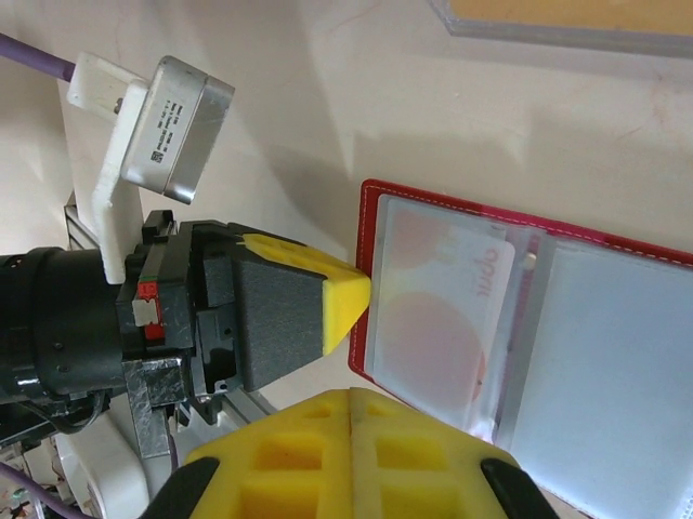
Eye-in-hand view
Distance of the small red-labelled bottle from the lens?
no small red-labelled bottle in this image
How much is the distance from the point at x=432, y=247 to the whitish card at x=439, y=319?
3.0 cm
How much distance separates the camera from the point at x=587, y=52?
12.6 cm
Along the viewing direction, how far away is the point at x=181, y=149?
14.1 cm
